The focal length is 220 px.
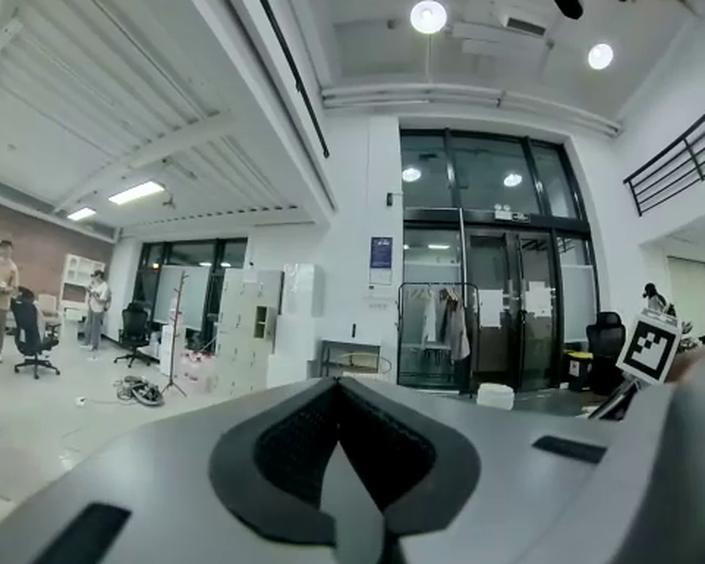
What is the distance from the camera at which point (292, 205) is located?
10.235 feet

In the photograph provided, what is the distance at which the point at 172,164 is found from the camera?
188.8 centimetres

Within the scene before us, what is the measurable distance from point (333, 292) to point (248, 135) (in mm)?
2095

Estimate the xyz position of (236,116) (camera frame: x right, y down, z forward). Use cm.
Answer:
(-78.2, -114.3, 117.4)

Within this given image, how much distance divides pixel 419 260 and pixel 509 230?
1.531 metres

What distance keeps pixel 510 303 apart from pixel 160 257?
262.55 inches

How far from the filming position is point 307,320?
2.477 metres

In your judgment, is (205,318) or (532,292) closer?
(532,292)

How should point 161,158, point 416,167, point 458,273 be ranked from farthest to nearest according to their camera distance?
point 416,167
point 458,273
point 161,158

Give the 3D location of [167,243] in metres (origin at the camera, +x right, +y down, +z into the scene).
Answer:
(-4.045, -0.809, 3.900)

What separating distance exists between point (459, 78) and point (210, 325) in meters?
6.387

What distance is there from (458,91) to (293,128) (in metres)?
3.160

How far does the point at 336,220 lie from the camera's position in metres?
3.132

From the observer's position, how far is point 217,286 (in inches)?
139.67

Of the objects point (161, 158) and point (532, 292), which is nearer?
point (161, 158)

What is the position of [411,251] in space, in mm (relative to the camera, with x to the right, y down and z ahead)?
(866, -449, 3205)

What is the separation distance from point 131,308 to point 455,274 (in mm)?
5547

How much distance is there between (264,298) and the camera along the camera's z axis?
264.5cm

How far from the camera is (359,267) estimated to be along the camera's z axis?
2983 millimetres

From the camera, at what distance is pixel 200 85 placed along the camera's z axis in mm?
1043

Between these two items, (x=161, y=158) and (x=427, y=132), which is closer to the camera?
(x=161, y=158)

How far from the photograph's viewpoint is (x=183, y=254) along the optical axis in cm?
383.7

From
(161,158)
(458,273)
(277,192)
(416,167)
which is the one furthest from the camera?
(416,167)
